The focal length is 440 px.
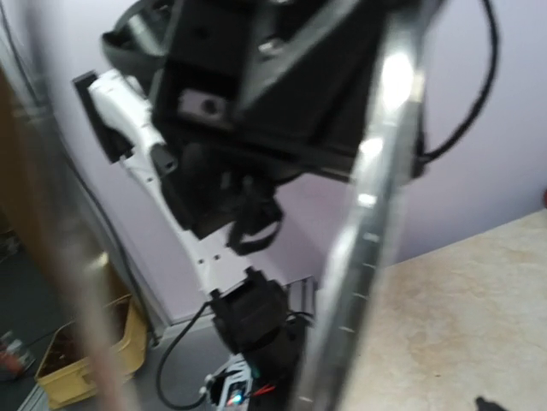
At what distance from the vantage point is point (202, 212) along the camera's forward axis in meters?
0.272

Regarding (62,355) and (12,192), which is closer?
(62,355)

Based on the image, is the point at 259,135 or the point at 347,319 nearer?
the point at 347,319

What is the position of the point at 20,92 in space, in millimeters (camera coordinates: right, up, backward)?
(-396, 181, -627)

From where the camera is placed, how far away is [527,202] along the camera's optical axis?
0.662 m

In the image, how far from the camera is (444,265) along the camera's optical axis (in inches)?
23.83

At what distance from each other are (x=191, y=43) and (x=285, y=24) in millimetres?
32

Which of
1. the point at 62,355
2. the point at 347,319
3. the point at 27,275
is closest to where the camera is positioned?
the point at 347,319

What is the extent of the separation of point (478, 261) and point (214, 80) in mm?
549

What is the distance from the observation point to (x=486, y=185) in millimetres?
658

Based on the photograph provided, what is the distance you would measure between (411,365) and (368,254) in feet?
1.482

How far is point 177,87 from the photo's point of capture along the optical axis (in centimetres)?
14.0

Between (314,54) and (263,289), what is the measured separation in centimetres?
39.7

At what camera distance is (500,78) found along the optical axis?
0.593 m

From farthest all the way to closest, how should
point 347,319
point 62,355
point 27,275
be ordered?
point 27,275 → point 62,355 → point 347,319

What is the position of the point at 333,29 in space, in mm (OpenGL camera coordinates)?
(16, 43, -100)

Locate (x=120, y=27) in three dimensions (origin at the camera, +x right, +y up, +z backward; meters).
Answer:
(-0.084, 0.100, -0.228)

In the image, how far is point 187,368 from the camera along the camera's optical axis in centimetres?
65.3

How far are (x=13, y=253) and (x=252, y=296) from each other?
5.176 meters

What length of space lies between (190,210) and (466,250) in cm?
48.9

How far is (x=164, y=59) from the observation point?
0.138 metres

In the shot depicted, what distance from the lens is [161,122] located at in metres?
0.139
